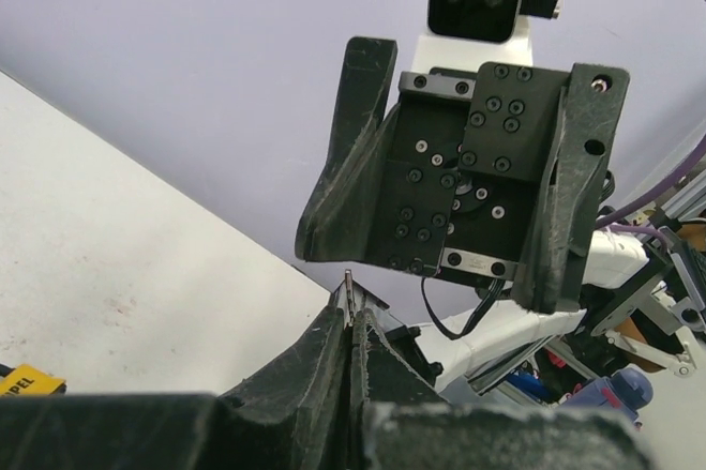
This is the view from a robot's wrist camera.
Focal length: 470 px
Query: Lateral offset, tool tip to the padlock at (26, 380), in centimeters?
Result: left 24.9 centimeters
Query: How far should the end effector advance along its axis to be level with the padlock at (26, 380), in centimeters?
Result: ~6.3 centimeters
